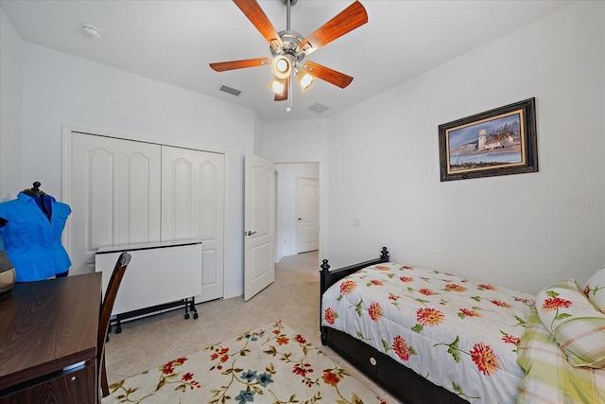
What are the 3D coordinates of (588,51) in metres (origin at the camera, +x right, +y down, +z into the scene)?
(2.00, -1.05, 1.59)

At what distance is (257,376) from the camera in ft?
5.64

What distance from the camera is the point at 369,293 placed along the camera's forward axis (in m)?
1.74

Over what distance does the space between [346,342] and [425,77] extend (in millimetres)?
2777

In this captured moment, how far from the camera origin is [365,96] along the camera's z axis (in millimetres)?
3029

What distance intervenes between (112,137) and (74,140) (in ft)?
0.96

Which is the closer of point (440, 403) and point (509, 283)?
point (440, 403)

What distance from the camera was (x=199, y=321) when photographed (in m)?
2.53

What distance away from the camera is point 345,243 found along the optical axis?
3400 millimetres

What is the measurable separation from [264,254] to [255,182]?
112 cm

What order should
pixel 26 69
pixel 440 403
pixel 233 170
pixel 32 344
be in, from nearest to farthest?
pixel 32 344
pixel 440 403
pixel 26 69
pixel 233 170

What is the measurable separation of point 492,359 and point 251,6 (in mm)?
2170

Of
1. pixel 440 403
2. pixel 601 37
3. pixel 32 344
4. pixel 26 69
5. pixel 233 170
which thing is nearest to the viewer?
pixel 32 344

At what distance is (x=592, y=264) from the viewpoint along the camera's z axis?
1580mm

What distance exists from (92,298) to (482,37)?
11.0 feet

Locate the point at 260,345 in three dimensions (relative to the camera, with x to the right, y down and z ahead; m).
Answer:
(-0.38, 1.31, 2.08)

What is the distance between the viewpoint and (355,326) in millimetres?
1742

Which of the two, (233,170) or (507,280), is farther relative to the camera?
(233,170)

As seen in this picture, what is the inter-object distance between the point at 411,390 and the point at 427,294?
0.61 m

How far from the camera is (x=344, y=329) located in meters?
1.83

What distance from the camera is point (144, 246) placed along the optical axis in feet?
7.94

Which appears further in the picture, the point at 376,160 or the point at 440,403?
the point at 376,160

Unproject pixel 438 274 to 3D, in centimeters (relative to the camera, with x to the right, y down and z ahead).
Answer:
(131, 70, 219)
